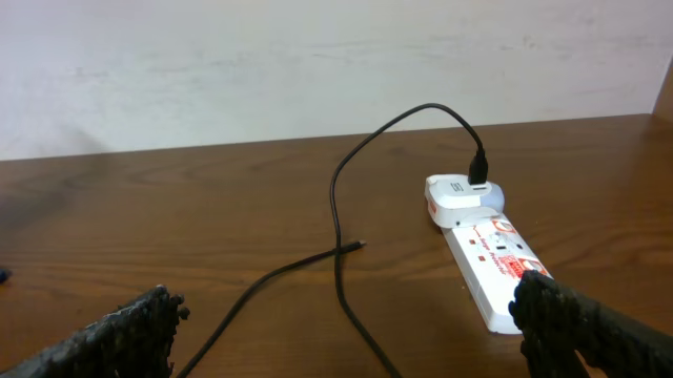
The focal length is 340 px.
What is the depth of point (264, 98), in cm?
57.7
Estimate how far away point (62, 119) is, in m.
0.596
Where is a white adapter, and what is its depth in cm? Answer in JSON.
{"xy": [494, 256], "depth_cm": 29.4}
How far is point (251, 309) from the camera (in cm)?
30.0
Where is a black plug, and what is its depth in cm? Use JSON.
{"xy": [477, 174], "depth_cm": 33.7}
